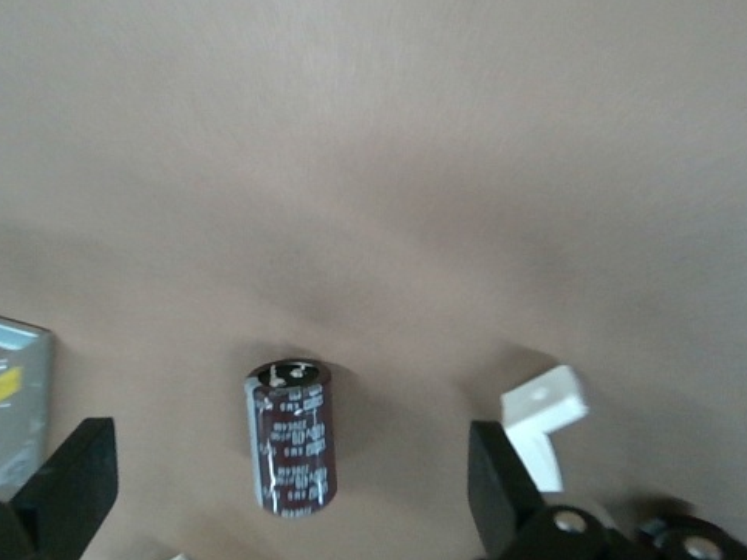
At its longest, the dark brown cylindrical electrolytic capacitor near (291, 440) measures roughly 5 cm.
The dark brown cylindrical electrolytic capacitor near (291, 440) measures 3 cm across.
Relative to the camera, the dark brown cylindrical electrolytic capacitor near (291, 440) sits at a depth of 20 cm.
